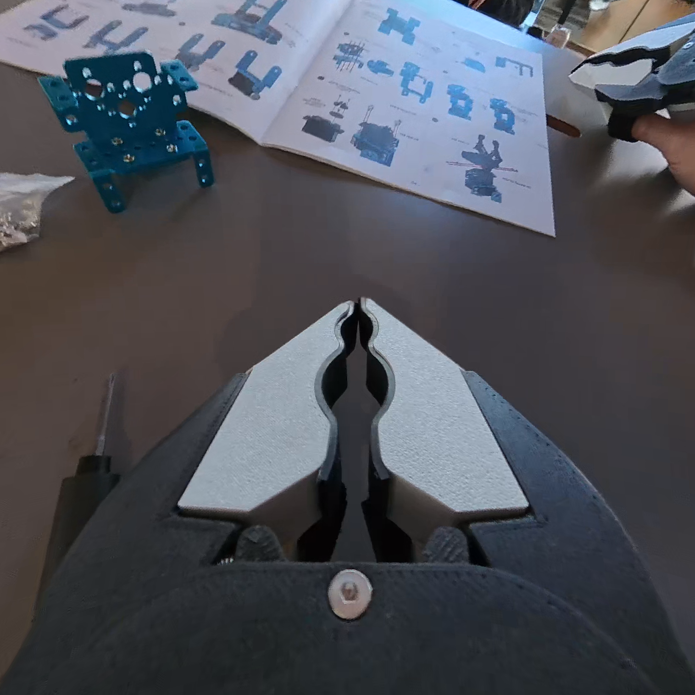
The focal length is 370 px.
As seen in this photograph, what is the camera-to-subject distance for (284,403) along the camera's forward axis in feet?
0.288

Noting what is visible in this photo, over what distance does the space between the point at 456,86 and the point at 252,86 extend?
0.607 feet

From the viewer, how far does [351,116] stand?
0.272m

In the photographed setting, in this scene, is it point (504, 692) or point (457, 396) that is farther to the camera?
point (457, 396)

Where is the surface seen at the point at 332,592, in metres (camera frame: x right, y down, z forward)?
(-0.002, 0.034, 0.052)

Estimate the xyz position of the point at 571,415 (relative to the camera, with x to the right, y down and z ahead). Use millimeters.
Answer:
(115, 34, 184)

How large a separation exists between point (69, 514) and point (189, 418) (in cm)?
7.6

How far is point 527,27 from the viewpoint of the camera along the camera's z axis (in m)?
1.418

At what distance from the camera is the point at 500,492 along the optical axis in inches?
2.63

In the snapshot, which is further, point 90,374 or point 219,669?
point 90,374

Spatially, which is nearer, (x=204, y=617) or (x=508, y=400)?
(x=204, y=617)

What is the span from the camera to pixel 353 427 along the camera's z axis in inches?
6.50

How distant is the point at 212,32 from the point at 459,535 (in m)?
0.365

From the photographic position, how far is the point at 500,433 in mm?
78

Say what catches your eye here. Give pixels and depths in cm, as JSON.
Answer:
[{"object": "blue bracket", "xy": [125, 120], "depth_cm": 18.0}, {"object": "dark worktop", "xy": [349, 239], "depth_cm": 21.7}, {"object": "open instruction booklet", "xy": [292, 72], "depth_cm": 28.2}]

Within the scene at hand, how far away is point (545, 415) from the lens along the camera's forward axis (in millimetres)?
182

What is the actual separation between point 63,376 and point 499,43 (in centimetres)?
49.6

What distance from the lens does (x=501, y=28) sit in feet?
1.326
